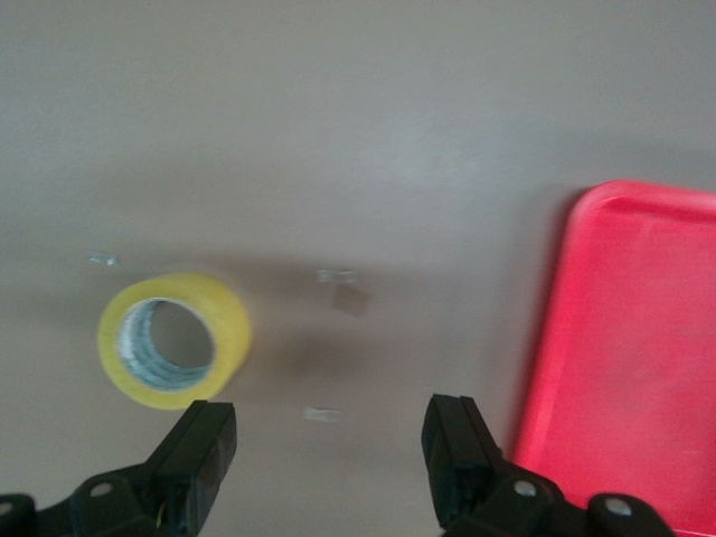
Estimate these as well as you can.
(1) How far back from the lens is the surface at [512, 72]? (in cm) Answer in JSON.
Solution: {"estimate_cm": 35.4}
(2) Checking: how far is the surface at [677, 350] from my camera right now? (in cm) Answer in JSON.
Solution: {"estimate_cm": 38.2}
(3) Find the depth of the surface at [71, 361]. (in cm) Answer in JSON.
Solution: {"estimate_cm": 39.7}
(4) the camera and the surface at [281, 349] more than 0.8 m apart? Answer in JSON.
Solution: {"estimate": false}
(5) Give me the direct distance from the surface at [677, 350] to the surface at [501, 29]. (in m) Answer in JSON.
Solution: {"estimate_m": 0.318}
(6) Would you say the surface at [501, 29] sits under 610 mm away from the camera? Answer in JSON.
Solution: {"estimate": true}
